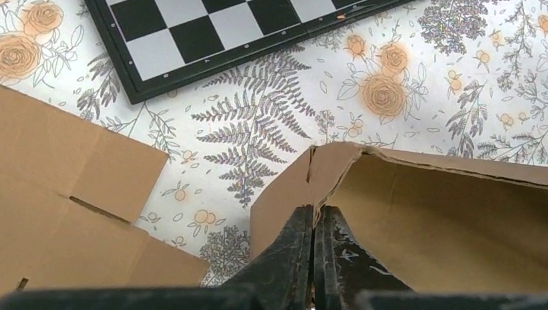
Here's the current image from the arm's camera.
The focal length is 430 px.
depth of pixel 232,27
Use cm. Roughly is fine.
Maybe 37 cm.
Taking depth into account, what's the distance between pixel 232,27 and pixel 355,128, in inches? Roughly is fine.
About 5 in.
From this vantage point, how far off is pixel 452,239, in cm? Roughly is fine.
Roughly 18 cm.
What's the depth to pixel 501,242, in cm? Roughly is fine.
18 cm from the camera.
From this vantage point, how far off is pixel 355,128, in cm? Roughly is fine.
39 cm, roughly.
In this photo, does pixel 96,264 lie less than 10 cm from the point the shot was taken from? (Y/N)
N.
